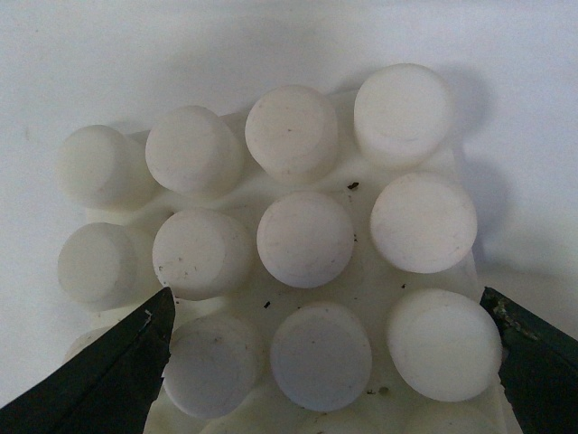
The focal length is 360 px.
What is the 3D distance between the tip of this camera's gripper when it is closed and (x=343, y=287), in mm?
10

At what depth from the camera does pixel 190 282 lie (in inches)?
3.80

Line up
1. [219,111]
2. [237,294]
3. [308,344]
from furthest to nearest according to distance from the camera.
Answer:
[219,111] > [237,294] > [308,344]

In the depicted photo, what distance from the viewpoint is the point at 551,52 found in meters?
0.114

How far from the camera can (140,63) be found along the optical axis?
0.137m

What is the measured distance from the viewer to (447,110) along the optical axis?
0.089 m

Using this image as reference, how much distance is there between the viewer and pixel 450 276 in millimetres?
100

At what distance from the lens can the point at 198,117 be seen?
10.1 cm

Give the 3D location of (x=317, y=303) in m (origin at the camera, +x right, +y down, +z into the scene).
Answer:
(0.007, 0.021, 0.093)

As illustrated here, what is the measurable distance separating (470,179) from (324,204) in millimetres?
55

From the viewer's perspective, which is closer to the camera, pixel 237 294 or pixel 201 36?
pixel 237 294

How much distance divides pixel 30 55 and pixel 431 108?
15.7 centimetres

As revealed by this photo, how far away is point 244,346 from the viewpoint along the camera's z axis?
0.305ft

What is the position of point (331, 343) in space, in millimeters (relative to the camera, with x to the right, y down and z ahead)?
(10, 30, 88)

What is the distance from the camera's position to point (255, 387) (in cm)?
10.5

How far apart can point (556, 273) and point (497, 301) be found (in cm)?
3.5

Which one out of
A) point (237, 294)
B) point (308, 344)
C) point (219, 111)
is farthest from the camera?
point (219, 111)

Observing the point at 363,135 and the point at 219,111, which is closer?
the point at 363,135

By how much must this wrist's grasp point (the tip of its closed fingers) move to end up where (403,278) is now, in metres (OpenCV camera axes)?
(0.025, -0.006, 0.002)

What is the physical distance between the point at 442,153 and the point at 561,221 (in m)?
0.046

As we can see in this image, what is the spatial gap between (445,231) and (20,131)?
0.534 feet

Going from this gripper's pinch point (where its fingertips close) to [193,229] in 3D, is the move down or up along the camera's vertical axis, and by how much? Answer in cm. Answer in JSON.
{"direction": "up", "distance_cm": 2.0}

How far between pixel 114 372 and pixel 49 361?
90 mm

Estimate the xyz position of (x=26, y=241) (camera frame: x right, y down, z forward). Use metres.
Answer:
(-0.104, 0.008, 0.142)

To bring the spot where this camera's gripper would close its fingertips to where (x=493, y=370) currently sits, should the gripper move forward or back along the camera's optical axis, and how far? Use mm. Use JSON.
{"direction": "back", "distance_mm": 19}

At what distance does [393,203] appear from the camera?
0.291 ft

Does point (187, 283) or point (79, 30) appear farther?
point (79, 30)
